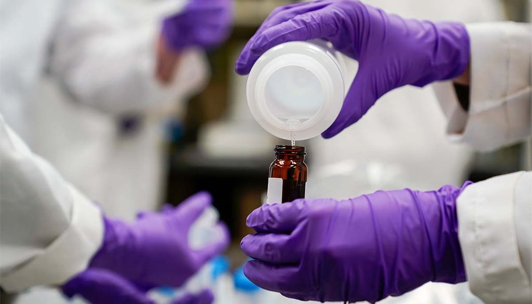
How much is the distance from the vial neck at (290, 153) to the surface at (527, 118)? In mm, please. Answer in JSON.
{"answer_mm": 326}
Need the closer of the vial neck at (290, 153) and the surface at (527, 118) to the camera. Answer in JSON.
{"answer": "vial neck at (290, 153)"}
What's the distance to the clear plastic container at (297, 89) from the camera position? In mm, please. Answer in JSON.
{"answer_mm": 679}
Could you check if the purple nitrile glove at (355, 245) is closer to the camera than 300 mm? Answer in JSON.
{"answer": false}
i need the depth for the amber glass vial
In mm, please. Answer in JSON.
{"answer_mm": 658}
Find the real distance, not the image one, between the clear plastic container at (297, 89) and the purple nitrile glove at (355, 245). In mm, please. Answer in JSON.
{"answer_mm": 147}
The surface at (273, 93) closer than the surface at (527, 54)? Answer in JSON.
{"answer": true}
